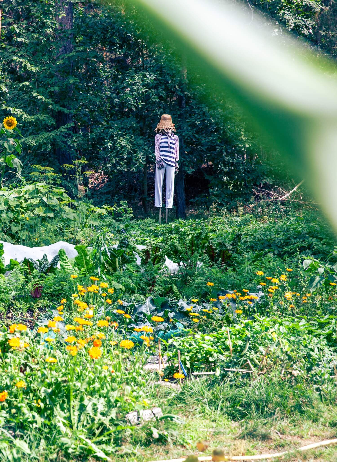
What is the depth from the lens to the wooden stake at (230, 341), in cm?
1147.8
